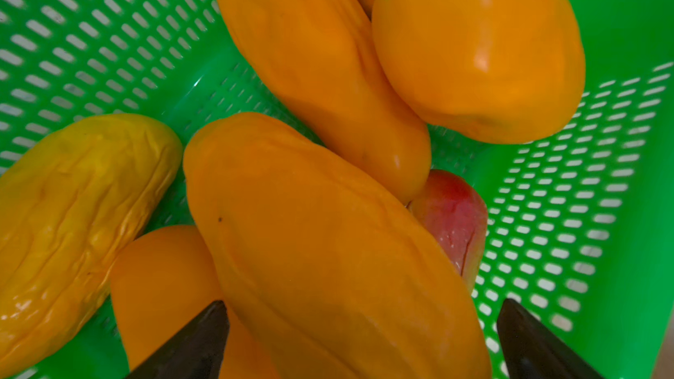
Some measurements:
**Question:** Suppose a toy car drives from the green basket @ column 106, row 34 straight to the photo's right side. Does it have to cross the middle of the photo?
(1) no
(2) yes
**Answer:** (2)

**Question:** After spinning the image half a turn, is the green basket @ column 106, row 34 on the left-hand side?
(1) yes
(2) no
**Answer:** (2)

